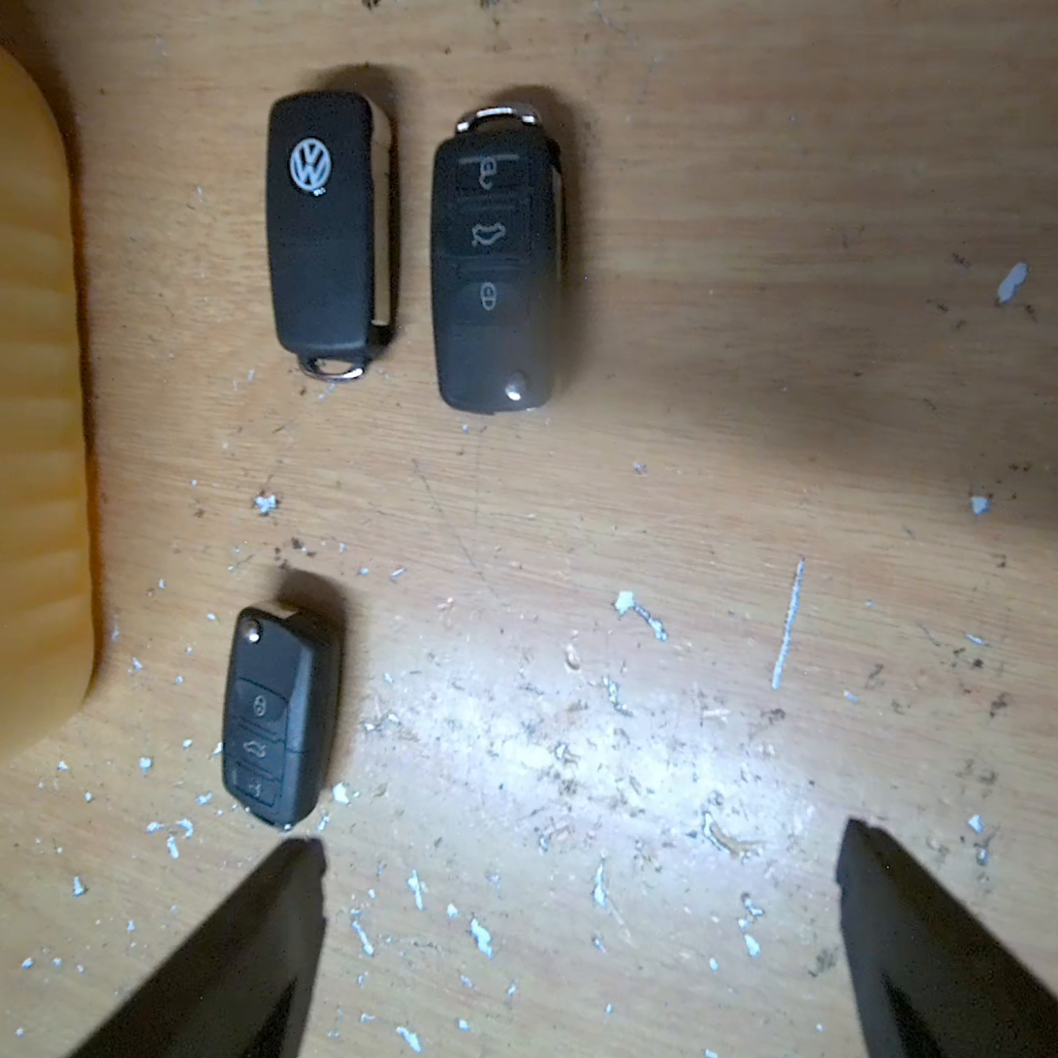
grip width for the black car key at pixel (499, 161) - 32 mm.
the black car key at pixel (499, 161) z distance from camera - 153 mm.
